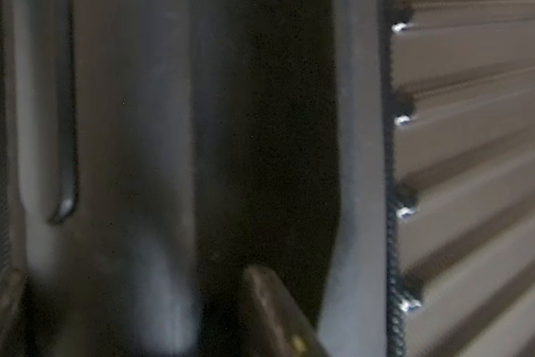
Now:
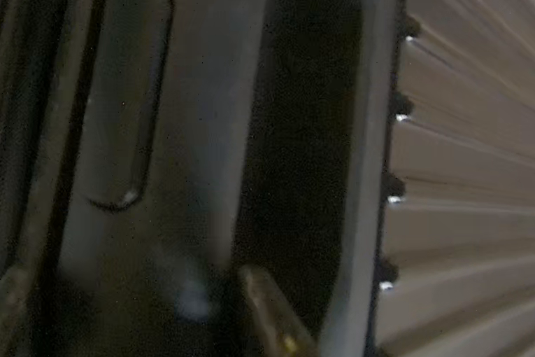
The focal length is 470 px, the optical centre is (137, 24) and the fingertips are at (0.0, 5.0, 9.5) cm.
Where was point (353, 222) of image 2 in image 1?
[350, 160]
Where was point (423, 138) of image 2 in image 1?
[436, 38]
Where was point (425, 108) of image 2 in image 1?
[434, 7]
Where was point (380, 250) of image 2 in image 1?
[392, 178]
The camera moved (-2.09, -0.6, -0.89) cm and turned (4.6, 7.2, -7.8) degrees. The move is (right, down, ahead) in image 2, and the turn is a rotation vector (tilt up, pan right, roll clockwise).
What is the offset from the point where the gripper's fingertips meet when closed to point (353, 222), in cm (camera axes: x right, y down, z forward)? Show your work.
Match in image 1: (350, 160)
Lens distortion: small
Without the rotation = (350, 160) rotated by (-4.6, -7.2, 7.8) degrees = (265, 218)
Shift in x = 265 - 353 = -88 px
Pixels from centre = 265 - 137 = 128 px
Depth = (focal length * move right - pixels from centre * move ahead) / shift = (470 * (-2.09) - 128 * (-0.89)) / (-88) = (-982.3 - (-113.92)) / (-88) = -868.38 / (-88) = 9.9 cm
Right of the camera: about 4.5 cm
Down from the camera: about 3.9 cm
Offset = (right, down, depth) - fingertips = (4.5, 3.9, 9.9) - (0.0, 5.0, 9.5) = (4.5, -1.1, 0.4) cm
Between the fingers? maybe
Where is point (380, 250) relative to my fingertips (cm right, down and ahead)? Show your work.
Match in image 1: (392, 178)
Lens distortion: small
Without the rotation = (392, 178) rotated by (-4.6, -7.2, 7.8) degrees = (302, 240)
Shift in x = 302 - 380 = -78 px
Pixels from centre = 302 - 137 = 165 px
Depth = (focal length * move right - pixels from centre * move ahead) / shift = (470 * (-2.09) - 165 * (-0.89)) / (-78) = (-982.3 - (-146.85)) / (-78) = -835.45 / (-78) = 10.7 cm
Right of the camera: about 5.5 cm
Down from the camera: about 4.8 cm
Offset = (right, down, depth) - fingertips = (5.5, 4.8, 10.7) - (0.0, 5.0, 9.5) = (5.5, -0.2, 1.2) cm
Between the fingers? no
